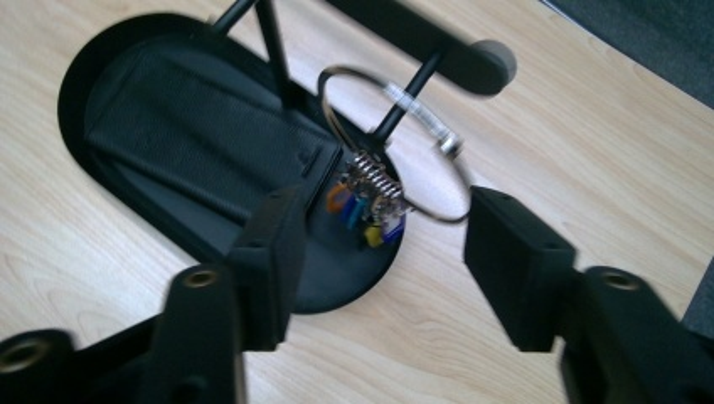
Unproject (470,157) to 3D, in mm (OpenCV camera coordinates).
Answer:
(100, -39, 319)

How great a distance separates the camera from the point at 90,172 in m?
0.287

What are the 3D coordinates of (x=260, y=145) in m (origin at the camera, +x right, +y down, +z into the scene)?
(-0.079, -0.046, 0.301)

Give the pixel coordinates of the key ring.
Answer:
(396, 143)

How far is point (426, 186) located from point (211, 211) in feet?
0.587

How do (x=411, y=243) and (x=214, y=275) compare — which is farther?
(x=411, y=243)

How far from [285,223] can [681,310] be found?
37.4cm

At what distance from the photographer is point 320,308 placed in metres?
0.287

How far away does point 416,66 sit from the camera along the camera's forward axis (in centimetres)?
33.1

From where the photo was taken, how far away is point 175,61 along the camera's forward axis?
317mm

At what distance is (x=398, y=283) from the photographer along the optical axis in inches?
11.71

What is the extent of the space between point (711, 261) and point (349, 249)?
319 mm

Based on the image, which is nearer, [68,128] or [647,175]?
[68,128]

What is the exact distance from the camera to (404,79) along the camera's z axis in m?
0.328

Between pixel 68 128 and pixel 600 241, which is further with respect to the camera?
pixel 600 241

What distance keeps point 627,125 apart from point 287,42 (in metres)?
0.318

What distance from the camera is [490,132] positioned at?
32.4 cm

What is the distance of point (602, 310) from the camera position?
6.1 centimetres
